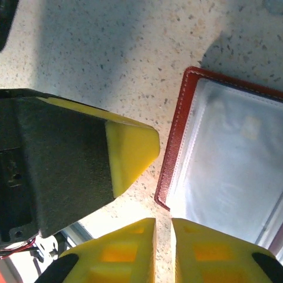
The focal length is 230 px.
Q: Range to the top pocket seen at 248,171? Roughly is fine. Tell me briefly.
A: Maybe 117 millimetres.
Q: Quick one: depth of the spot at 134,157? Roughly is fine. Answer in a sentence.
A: I'd say 110 millimetres.
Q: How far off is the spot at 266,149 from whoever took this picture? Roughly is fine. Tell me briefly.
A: Depth: 108 millimetres.
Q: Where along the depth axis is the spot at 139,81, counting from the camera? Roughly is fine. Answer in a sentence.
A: The depth is 174 millimetres.
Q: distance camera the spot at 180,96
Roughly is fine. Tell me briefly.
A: 147 millimetres or so.
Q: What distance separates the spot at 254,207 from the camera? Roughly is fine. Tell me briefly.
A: Maybe 119 millimetres.
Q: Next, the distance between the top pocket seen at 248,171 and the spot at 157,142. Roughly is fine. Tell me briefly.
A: Close to 50 millimetres.
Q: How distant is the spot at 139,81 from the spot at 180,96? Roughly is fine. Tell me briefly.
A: ~41 millimetres
